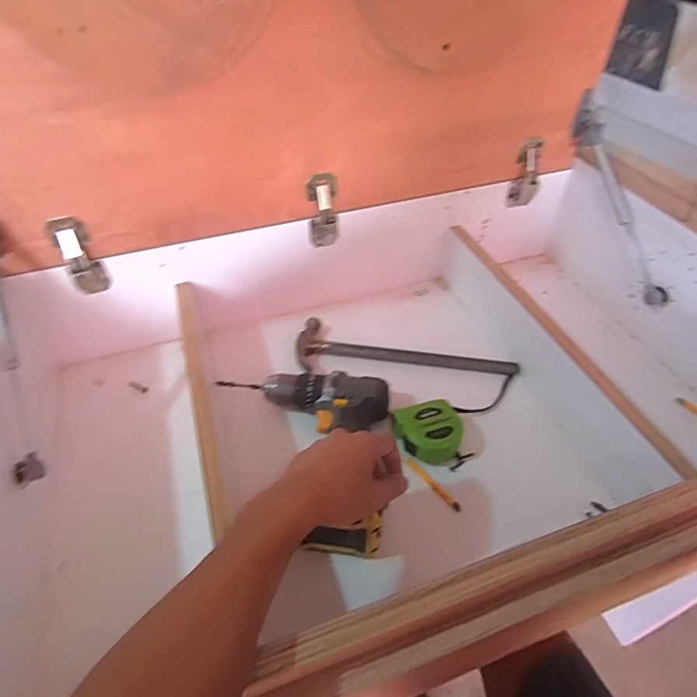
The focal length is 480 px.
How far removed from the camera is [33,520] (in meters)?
0.493

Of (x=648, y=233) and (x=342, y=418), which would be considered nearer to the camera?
(x=342, y=418)

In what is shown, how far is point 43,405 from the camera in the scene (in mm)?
632

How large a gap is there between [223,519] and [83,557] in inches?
8.66

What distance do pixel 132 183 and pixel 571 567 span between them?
0.586 meters

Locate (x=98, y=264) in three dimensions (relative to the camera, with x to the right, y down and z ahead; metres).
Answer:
(-0.318, -0.106, 0.609)

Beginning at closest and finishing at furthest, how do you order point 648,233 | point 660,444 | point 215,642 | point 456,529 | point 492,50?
point 215,642 < point 660,444 < point 456,529 < point 492,50 < point 648,233

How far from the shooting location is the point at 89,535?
55.6 cm

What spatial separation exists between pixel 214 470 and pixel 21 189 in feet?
1.215

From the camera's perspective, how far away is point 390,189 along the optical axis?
0.687 meters

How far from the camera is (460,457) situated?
58.5 cm

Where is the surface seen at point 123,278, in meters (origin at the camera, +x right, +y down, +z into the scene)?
(-0.299, -0.092, 0.635)

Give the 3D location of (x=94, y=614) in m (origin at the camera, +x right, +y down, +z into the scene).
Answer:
(-0.274, 0.287, 0.516)

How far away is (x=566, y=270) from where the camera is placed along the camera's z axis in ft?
2.778

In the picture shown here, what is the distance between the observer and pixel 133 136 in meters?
0.521

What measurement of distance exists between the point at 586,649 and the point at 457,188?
3.089 feet

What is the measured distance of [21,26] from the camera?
425 mm

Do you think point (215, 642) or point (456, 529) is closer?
point (215, 642)

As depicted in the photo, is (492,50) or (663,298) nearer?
(492,50)

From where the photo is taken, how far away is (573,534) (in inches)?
14.41

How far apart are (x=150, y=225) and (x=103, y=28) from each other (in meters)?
0.214

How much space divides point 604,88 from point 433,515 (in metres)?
2.625

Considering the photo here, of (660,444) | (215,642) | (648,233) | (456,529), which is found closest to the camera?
(215,642)
